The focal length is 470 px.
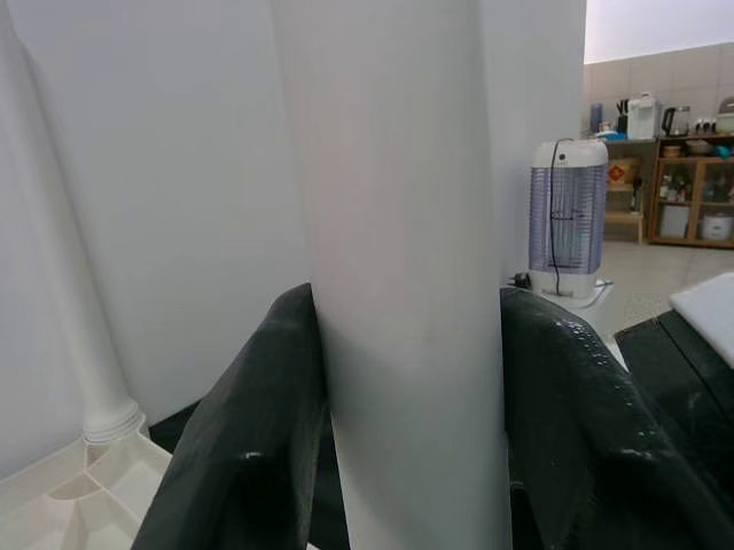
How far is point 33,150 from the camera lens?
380 millimetres

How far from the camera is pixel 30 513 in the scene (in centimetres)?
36.1

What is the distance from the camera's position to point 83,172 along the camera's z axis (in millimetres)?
421

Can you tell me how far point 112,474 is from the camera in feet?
1.317

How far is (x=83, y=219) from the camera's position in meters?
0.426

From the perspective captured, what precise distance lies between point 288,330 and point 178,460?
25mm

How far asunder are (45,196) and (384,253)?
426 mm

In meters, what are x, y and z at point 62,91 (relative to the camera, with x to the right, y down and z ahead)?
(-0.268, -0.159, 0.401)

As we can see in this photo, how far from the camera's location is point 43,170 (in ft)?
1.267

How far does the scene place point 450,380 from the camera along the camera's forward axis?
75mm

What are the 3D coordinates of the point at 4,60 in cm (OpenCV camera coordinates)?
(-28.5, -16.7, 36.1)

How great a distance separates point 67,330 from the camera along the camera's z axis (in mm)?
409

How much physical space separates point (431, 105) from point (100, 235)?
0.454m

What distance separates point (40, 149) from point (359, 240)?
1.395 ft

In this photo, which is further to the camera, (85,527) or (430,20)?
(85,527)

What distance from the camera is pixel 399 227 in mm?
70

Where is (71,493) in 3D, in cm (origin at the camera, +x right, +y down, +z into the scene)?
(-24.6, 18.0, 38.0)

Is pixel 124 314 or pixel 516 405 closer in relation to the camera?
pixel 516 405

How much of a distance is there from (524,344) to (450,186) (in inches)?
1.11
